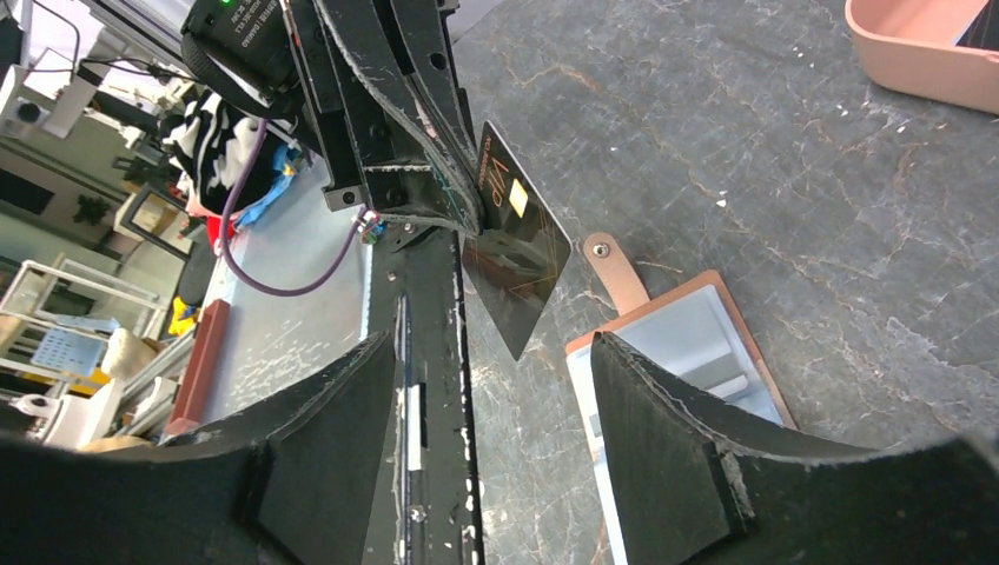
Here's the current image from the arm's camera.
How far past the fingertips, in the pointing direction, is the black VIP credit card at column 515, row 258? No need to be exact.
Answer: 4 centimetres
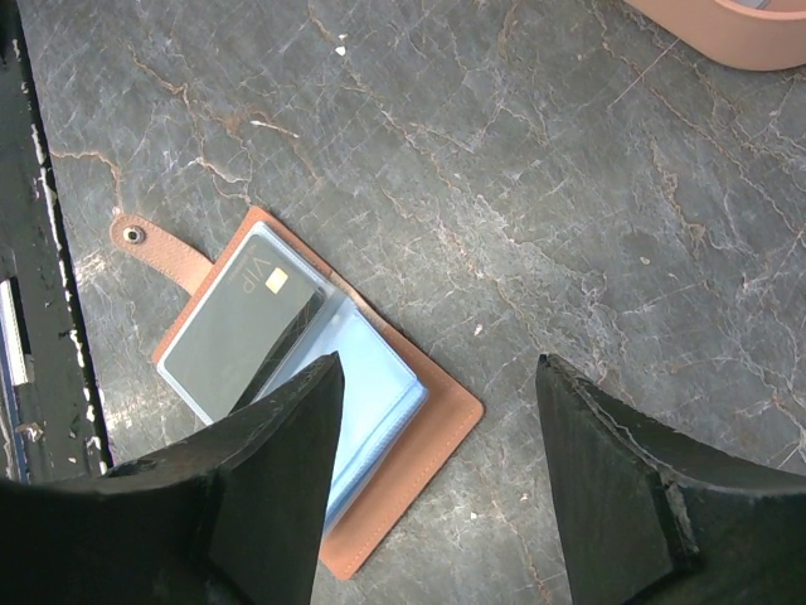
How far past the fingertips, in the pointing direction, is the black VIP credit card? No need to be exact.
Answer: 9 centimetres
